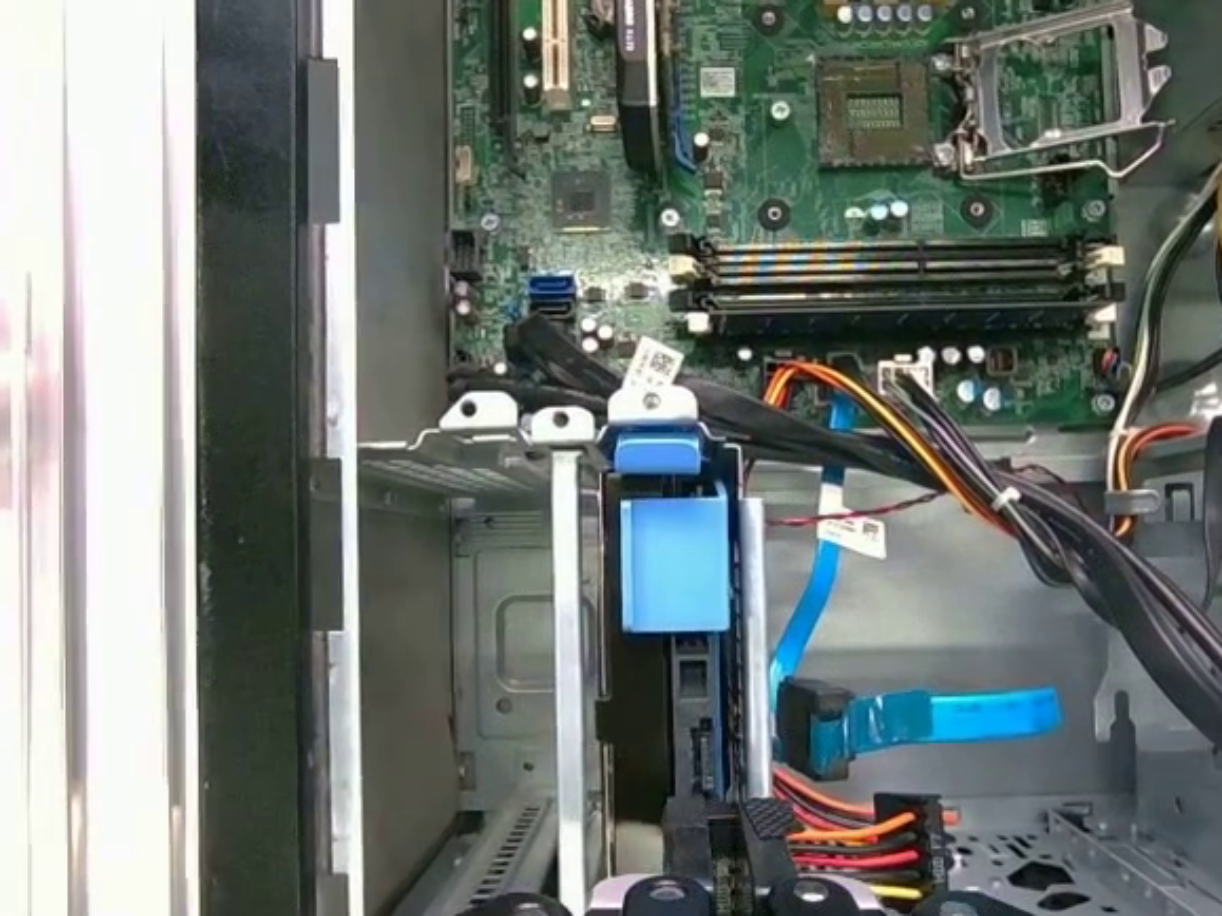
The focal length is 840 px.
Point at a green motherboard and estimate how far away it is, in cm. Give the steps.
Pixel: (805, 117)
Edge pixels: (452, 214), (1111, 214)
Size in the image = 1111 - 452 = 659 px
True size ≈ 24.3 cm
Distance from the camera = focal length * true size / size in the image = 840 * 24.3 / 659 = 31.0 cm
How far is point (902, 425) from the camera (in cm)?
25.5
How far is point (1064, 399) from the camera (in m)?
0.307
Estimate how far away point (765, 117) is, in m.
0.312
